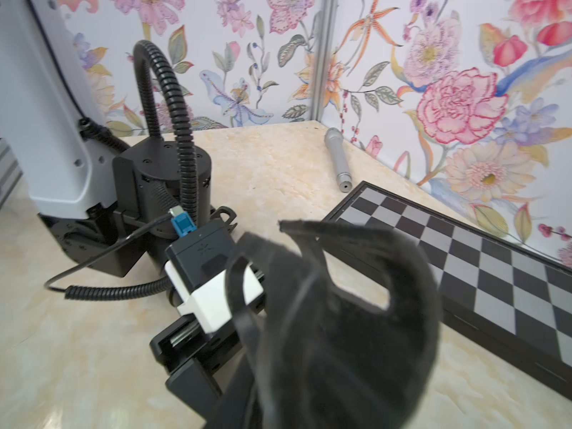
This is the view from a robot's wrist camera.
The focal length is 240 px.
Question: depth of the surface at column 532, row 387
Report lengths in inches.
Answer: The surface at column 532, row 387 sits about 9.3 inches away.

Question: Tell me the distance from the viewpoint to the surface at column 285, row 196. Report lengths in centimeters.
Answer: I'd say 44.3 centimeters.

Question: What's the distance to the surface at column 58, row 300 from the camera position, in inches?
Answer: Roughly 10.8 inches.

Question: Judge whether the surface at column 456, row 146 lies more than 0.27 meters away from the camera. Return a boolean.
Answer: True

